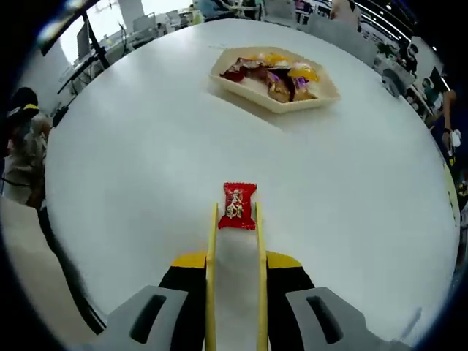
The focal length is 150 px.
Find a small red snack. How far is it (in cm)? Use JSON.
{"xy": [238, 210], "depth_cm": 13.0}
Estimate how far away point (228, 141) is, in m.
0.17
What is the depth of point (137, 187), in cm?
14.6
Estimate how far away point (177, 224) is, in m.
0.13
